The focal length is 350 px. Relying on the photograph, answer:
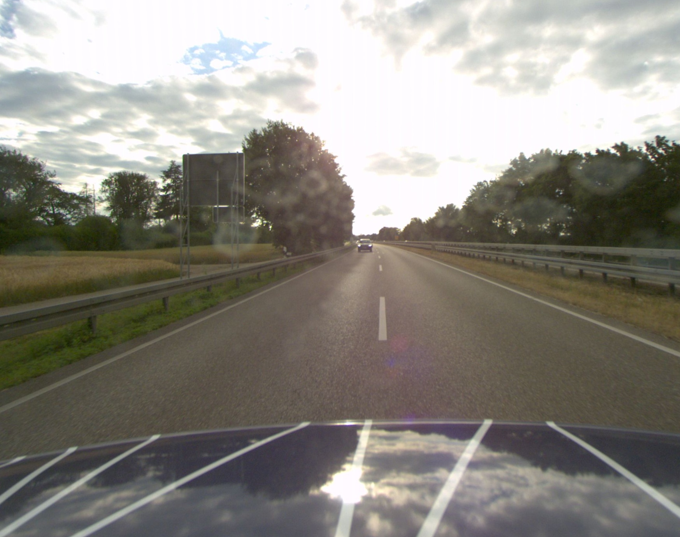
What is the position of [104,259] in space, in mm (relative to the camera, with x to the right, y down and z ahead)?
(-17564, -761, 28282)

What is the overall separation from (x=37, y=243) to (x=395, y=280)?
127ft

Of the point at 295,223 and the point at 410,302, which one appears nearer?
the point at 410,302

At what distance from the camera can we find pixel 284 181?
27148mm

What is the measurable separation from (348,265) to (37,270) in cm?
1707

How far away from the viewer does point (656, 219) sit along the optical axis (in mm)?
22728

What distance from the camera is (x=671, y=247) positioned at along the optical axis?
2185 cm

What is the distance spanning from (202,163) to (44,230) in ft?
113

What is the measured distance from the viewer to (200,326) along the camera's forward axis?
24.7ft

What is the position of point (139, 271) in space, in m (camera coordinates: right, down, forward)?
(-11.83, 0.09, 22.34)

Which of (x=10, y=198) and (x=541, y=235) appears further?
(x=541, y=235)

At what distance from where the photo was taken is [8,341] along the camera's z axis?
488 centimetres

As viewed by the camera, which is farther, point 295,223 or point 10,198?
point 10,198

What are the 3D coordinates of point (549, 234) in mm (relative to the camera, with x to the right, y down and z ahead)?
(24239, -3860, 38620)

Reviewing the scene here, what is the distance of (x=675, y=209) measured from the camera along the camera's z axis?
2176 cm

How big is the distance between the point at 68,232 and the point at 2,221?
4968 mm

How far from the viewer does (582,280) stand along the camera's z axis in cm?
1224

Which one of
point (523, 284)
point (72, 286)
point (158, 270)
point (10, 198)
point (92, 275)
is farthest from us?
point (10, 198)

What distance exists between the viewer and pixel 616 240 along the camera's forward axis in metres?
27.2

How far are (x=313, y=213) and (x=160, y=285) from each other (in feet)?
55.0

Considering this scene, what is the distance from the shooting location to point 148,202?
249ft

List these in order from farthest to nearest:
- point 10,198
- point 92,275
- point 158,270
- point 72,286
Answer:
point 10,198, point 158,270, point 92,275, point 72,286

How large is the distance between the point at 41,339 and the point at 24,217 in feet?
147
